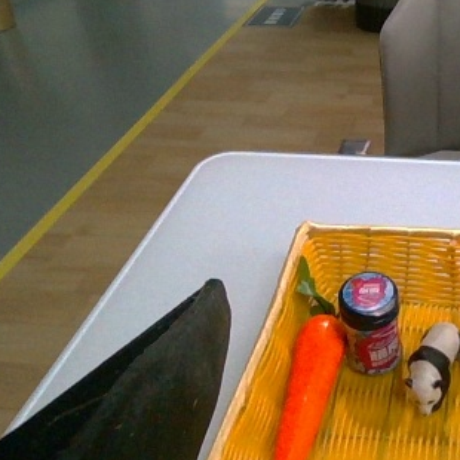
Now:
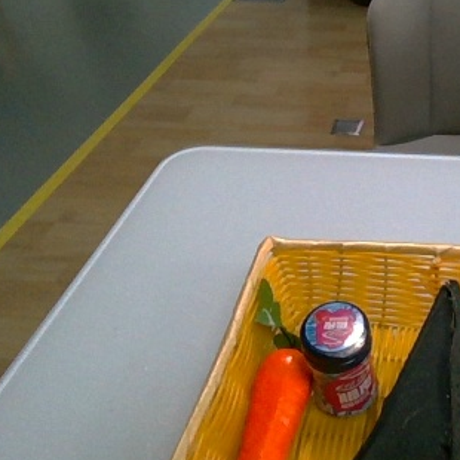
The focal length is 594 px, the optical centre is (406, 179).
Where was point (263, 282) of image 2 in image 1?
[302, 259]
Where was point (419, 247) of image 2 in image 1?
[437, 231]
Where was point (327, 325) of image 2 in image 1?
[361, 290]
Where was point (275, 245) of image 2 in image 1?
[310, 229]
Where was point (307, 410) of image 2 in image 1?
[341, 369]
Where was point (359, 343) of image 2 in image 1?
[390, 305]
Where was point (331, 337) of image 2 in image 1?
[365, 299]
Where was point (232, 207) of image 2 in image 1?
[262, 204]
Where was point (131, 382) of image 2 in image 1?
hidden
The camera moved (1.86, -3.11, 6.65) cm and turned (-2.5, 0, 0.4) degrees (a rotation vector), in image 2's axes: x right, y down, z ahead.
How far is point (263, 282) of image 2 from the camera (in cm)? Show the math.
In image 1: (302, 259)
Lens distortion: small
Corrected for the turn = (302, 259) rotated by (2.5, 0, -0.4) degrees = (303, 233)
Disparity in y = 233 - 282 = -49 px
Pixels from centre = 233 - 179 = 54 px
Depth = (focal length * move down - pixels from centre * move ahead) / disparity = (594 * (-3.11) - 54 * 6.65) / (-49) = (-1847.34 - 359.1) / (-49) = -2206.44 / (-49) = 45.0 cm
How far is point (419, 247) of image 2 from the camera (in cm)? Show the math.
In image 1: (437, 231)
Lens distortion: small
Corrected for the turn = (437, 231) rotated by (2.5, 0, -0.4) degrees = (437, 205)
Disparity in y = 205 - 247 = -42 px
Pixels from centre = 205 - 179 = 26 px
Depth = (focal length * move down - pixels from centre * move ahead) / disparity = (594 * (-3.11) - 26 * 6.65) / (-42) = (-1847.34 - 172.9) / (-42) = -2020.24 / (-42) = 48.1 cm
